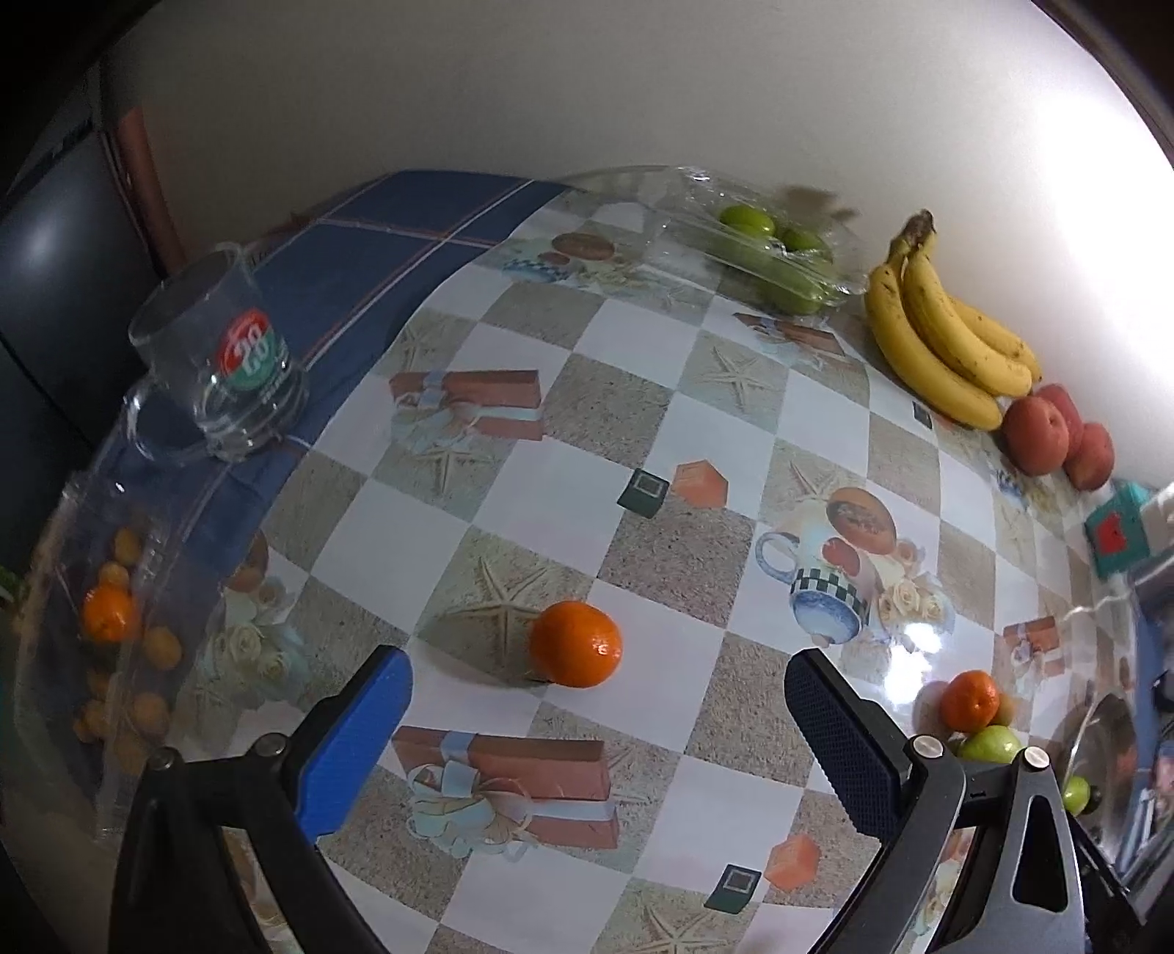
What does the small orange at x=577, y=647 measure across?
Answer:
0.036 m
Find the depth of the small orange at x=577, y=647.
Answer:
0.165 m
